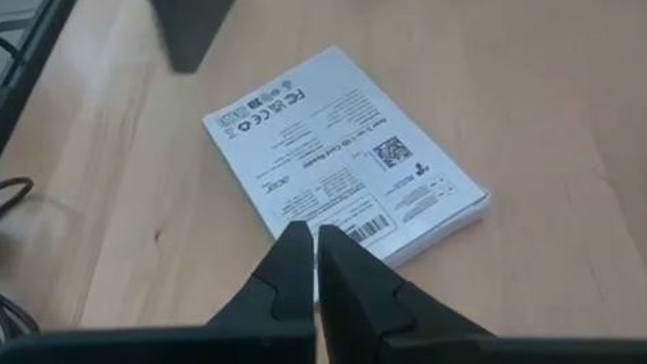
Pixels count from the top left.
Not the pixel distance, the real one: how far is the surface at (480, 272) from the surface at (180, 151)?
Roughly 159 mm.
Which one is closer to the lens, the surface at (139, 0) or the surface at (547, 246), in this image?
The surface at (547, 246).
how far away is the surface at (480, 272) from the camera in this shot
Roughly 183 mm.
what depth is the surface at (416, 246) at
Roughly 181 mm.
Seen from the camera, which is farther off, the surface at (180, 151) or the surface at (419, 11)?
The surface at (419, 11).
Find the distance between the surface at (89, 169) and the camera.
Roughly 237 mm.
